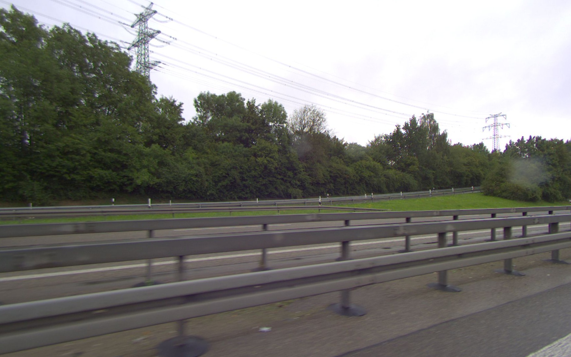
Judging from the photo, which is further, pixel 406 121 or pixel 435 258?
pixel 406 121

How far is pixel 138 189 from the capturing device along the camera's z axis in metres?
34.7

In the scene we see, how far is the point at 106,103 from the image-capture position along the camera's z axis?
114 ft

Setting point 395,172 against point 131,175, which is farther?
point 395,172

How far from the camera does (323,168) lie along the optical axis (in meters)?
51.1

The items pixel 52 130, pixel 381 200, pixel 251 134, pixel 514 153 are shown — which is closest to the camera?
pixel 52 130

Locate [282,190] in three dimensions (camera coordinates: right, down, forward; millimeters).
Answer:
(-463, 1622, 46378)

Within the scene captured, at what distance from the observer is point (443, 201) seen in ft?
148

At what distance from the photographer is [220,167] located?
38863 millimetres

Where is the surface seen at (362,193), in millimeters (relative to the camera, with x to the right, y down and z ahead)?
(11773, 2186, 48986)

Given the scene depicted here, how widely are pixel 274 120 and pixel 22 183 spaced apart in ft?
129

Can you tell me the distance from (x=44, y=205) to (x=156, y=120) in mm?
27274

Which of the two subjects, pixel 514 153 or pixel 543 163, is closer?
pixel 543 163

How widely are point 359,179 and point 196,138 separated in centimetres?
2928

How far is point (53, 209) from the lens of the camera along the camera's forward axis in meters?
12.3

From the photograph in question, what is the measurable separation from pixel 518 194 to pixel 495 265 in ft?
197

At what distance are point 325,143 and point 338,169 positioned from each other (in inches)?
265

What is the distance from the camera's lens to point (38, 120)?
29.8 meters

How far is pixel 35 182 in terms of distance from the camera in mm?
12072

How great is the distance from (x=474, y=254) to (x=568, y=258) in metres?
4.10

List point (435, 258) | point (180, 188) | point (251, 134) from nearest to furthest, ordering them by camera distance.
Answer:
point (435, 258) → point (180, 188) → point (251, 134)

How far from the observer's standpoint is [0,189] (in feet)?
37.3

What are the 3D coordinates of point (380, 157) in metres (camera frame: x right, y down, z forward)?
(19.71, -4.13, 67.29)
